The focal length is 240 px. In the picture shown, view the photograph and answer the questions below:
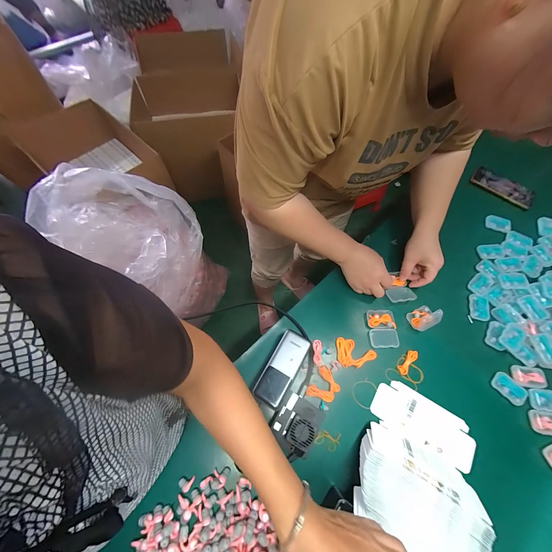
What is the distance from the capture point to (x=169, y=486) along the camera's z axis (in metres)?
0.450

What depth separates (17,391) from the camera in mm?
131

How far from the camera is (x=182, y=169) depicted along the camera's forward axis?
139.5 cm

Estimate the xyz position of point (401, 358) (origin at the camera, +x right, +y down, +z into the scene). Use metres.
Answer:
(0.250, 0.164, 0.480)

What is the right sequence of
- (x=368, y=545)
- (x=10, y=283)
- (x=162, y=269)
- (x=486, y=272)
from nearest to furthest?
(x=10, y=283)
(x=368, y=545)
(x=486, y=272)
(x=162, y=269)

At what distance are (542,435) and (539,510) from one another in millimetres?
116

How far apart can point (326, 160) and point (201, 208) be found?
1.366m

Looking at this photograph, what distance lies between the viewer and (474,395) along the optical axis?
18.44 inches

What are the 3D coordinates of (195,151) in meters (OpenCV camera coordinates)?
(-0.431, -0.670, 1.301)

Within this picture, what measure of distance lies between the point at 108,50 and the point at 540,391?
2.631 metres

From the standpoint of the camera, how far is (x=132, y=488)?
9.84 inches

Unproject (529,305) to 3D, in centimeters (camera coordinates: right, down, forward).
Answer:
(53.3, 6.2, 50.8)

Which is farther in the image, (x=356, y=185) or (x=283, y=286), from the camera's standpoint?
(x=283, y=286)

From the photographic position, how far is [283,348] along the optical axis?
435mm

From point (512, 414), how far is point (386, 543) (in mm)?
389

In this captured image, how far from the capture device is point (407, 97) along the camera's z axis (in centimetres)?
30.9

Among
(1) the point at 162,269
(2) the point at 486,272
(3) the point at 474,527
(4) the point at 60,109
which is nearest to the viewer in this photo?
(3) the point at 474,527

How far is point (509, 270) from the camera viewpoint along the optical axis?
1.836 feet

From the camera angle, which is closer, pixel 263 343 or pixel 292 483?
pixel 292 483

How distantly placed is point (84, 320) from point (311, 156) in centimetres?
30.4

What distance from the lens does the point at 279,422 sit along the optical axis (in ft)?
1.321

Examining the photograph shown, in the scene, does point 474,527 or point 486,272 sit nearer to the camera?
point 474,527

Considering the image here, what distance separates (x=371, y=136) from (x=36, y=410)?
0.429m
